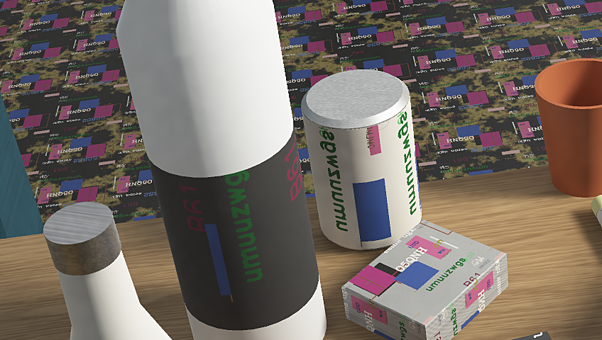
As far as I can tell, the can located at (363,158) is 78.3 cm from the camera.
From the lens, the surface at (514,127) is about 227.3 cm away.
The image puts the box located at (426,285) at a depth of 74.8 cm.
The camera depth at the surface at (370,210) is 80.7 cm.
